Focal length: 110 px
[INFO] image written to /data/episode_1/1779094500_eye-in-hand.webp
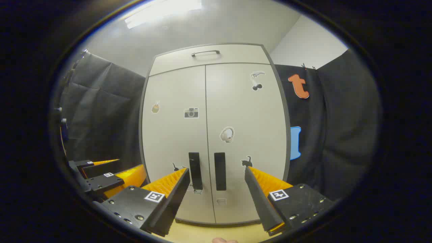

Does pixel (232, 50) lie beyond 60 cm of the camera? No
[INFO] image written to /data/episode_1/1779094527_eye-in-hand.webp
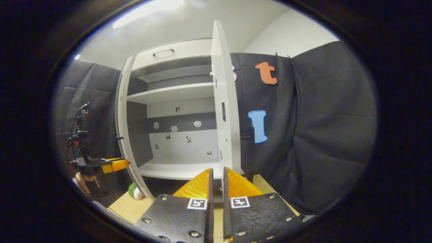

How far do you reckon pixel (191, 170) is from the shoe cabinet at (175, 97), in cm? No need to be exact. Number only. 38
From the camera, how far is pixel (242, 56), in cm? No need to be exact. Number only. 103
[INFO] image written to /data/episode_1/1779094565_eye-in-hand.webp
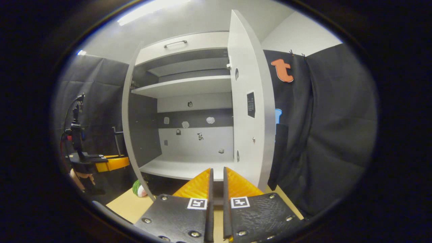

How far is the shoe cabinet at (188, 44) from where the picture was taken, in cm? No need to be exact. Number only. 29
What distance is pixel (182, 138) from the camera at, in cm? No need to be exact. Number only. 54
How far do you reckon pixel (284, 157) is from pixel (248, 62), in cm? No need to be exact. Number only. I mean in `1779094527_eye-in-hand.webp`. 126
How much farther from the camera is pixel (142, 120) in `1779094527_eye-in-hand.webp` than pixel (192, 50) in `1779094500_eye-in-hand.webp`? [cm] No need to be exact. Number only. 9
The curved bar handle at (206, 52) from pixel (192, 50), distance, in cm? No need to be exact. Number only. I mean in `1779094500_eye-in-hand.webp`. 7
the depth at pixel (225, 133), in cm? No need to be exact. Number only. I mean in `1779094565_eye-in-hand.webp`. 51
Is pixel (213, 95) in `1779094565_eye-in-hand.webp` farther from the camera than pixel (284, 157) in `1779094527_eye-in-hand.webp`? No
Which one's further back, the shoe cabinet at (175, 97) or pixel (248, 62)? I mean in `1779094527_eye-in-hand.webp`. pixel (248, 62)
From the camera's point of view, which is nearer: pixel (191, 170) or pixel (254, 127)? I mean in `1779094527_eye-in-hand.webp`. pixel (191, 170)
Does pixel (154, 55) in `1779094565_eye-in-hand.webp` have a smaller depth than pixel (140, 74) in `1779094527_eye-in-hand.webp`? Yes
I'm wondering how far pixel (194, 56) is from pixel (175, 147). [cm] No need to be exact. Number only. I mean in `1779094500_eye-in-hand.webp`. 42
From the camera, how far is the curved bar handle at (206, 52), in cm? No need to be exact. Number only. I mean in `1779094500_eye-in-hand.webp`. 38
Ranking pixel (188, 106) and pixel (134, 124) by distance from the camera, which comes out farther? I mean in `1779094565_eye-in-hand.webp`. pixel (188, 106)
